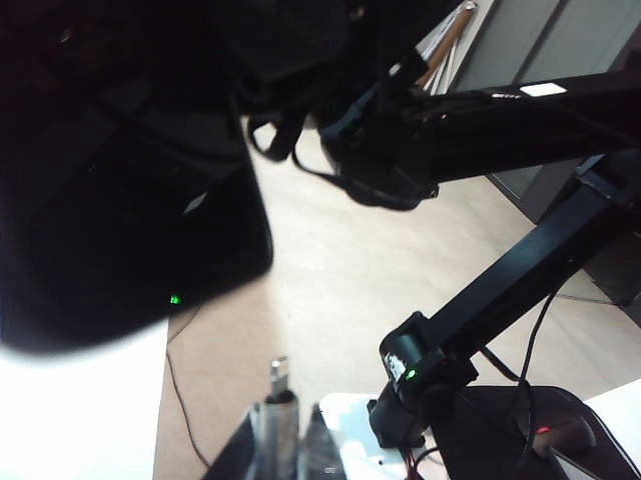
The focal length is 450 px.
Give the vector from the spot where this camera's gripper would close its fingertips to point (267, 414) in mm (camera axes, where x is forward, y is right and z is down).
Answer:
(-8, -2, -5)

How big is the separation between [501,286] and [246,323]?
4.151ft

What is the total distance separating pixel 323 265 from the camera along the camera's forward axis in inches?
80.15

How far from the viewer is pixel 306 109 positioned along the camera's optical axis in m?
0.195

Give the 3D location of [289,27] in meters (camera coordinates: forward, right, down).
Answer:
(0.134, -0.011, -0.063)

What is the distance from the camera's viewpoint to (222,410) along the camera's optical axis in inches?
50.55

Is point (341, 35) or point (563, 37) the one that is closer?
point (341, 35)

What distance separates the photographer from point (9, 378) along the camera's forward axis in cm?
40.3

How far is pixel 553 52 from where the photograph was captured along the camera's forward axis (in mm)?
3267

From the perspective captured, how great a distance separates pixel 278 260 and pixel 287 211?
429 millimetres

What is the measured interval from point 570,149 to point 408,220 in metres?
2.444

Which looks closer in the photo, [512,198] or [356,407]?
[356,407]

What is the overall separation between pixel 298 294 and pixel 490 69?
111.15 inches

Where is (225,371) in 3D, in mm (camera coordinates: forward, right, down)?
(1391, -315, 399)

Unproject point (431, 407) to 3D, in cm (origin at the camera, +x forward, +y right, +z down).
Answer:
(43.1, 9.6, 15.7)

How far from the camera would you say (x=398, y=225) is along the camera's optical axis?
8.734 ft

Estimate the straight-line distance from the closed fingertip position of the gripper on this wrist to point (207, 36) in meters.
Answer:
0.105

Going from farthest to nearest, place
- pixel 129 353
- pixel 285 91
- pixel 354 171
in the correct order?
pixel 129 353 → pixel 354 171 → pixel 285 91

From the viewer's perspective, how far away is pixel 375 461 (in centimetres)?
47.5

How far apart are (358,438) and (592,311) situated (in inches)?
126.14

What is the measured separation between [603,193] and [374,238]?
204.2 centimetres

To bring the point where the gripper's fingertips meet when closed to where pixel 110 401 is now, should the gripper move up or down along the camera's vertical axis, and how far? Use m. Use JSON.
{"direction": "down", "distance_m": 0.110}

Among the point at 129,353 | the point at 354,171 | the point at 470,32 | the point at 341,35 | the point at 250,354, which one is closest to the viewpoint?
the point at 341,35

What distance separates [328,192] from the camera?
2659mm

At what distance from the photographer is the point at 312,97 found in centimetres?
19.1

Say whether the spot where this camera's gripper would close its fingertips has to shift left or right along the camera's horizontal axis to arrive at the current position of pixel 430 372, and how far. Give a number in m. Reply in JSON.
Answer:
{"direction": "right", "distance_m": 0.102}

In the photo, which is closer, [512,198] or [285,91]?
[285,91]
